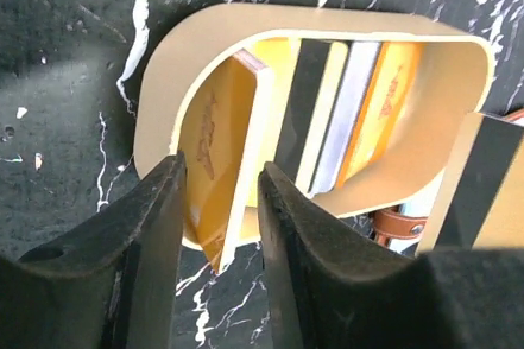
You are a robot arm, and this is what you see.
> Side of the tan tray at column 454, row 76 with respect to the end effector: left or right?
right
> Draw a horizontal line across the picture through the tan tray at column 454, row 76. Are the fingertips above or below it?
below
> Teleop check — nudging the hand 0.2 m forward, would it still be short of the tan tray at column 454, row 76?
no
